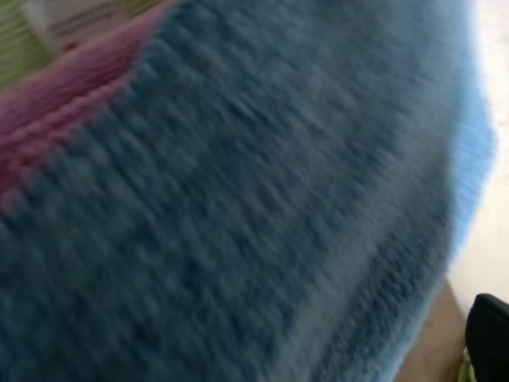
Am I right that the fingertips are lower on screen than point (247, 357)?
no
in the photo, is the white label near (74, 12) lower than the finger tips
no
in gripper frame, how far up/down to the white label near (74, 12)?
up 72 millimetres
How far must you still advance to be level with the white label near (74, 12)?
65 millimetres
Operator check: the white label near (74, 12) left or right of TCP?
left
